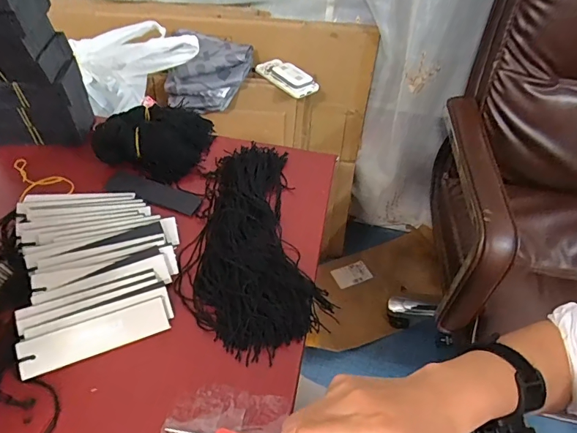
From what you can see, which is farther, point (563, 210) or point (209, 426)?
point (563, 210)

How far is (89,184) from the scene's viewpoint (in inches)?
20.40

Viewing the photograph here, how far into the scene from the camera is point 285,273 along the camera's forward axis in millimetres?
438

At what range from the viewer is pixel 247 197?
0.495m

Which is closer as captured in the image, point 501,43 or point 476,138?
point 501,43

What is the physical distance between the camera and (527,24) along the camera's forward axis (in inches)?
30.45

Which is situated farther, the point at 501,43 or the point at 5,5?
the point at 501,43

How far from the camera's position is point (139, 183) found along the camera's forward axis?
1.704 feet

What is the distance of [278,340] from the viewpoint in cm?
39.0

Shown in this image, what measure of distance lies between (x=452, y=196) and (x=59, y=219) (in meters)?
0.808

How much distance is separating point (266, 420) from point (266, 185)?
27.6cm

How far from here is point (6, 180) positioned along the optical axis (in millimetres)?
580

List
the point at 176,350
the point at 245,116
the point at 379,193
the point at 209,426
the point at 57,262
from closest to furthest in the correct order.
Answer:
the point at 209,426 → the point at 176,350 → the point at 57,262 → the point at 245,116 → the point at 379,193

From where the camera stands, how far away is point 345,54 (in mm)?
1062

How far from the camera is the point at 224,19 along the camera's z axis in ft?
3.441

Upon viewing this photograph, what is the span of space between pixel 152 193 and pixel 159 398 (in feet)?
0.839

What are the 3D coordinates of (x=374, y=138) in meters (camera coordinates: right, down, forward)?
(0.244, -0.221, 1.166)

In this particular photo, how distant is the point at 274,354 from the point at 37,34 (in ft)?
1.469

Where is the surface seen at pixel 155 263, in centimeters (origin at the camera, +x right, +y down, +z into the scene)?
(-13.8, 4.9, 42.7)

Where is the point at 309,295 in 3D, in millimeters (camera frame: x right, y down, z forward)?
(21, 81, 421)

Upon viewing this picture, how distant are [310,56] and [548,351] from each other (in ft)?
3.062

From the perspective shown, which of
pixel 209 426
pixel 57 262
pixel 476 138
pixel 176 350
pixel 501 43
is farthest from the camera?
pixel 476 138

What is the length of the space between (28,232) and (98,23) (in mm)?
834
